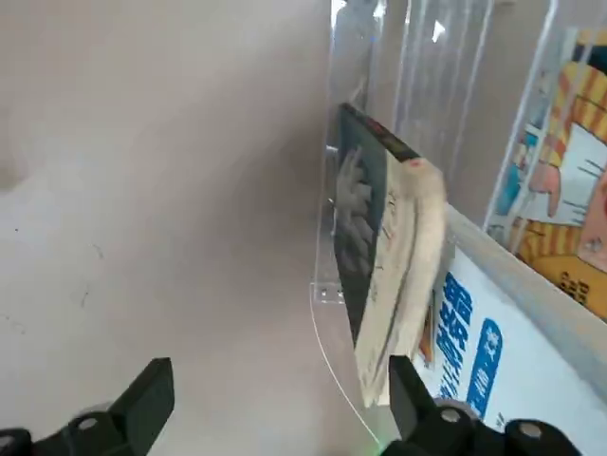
Q1. Left or right: which way must the jaws travel to line up with the book at x=373, y=248?
A1. Right.

Q2. Ignoring left-right and up-down, how far ahead of the fingers along the approach axis is the book at x=373, y=248 (cm)?
A2. 10.1 centimetres.

Q3. Please report the up or down distance, in the wrist camera image, between the gripper's pointing line and the book at x=373, y=248. (Unit: cm)
A3. Up by 3.0 centimetres.

